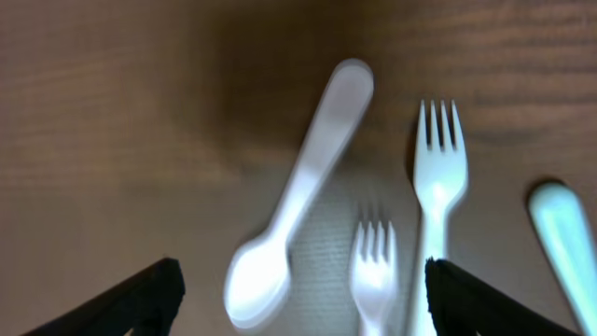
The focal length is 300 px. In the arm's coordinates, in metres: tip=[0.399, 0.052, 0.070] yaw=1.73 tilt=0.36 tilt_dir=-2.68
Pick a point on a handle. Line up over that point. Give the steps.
Handle: pixel (349, 90)
Going straight down, the gripper lands at: (314, 212)
Error right in the picture ≈ 0.018 m
Error up in the picture ≈ 0.068 m
Picture right, in the arm's axes = (cos(yaw), sin(yaw)) = (cos(1.73), sin(1.73)) = (-0.159, 0.987)
Picture up, in the arm's axes = (-sin(yaw), cos(yaw)) = (-0.987, -0.159)
Move = error right × picture right + error up × picture up = 0.018 × (-0.159, 0.987) + 0.068 × (-0.987, -0.159) = (-0.070, 0.007) m
Target = tip + move = (0.399, 0.052) + (-0.070, 0.007) = (0.329, 0.059) m
Distance to move = √((-0.070)² + 0.007²) = 0.070 m
Already lined up (within 0.02 m)? 0.070 ≥ 0.02, so no
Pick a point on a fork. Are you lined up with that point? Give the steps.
Fork: pixel (374, 264)
Going straight down, the gripper lands at: (314, 212)
Error right in the picture ≈ 0.035 m
Error up in the picture ≈ -0.030 m
Picture right, in the arm's axes = (cos(yaw), sin(yaw)) = (cos(1.73), sin(1.73)) = (-0.159, 0.987)
Picture up, in the arm's axes = (-sin(yaw), cos(yaw)) = (-0.987, -0.159)
Move = error right × picture right + error up × picture up = 0.035 × (-0.159, 0.987) + (-0.030) × (-0.987, -0.159) = (0.024, 0.039) m
Target = tip + move = (0.399, 0.052) + (0.024, 0.039) = (0.423, 0.091) m
Distance to move = √(0.024² + 0.039²) = 0.046 m
Lined up (within 0.02 m)? 0.046 ≥ 0.02, so no
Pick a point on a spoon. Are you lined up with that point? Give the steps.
Spoon: pixel (257, 278)
Going straight down, the gripper lands at: (314, 212)
Error right in the picture ≈ -0.033 m
Error up in the picture ≈ -0.041 m
Picture right, in the arm's axes = (cos(yaw), sin(yaw)) = (cos(1.73), sin(1.73)) = (-0.159, 0.987)
Picture up, in the arm's axes = (-sin(yaw), cos(yaw)) = (-0.987, -0.159)
Move = error right × picture right + error up × picture up = -0.033 × (-0.159, 0.987) + (-0.041) × (-0.987, -0.159) = (0.046, -0.026) m
Target = tip + move = (0.399, 0.052) + (0.046, -0.026) = (0.445, 0.026) m
Distance to move = √(0.046² + (-0.026)²) = 0.053 m
Lined up (within 0.02 m)? 0.053 ≥ 0.02, so no
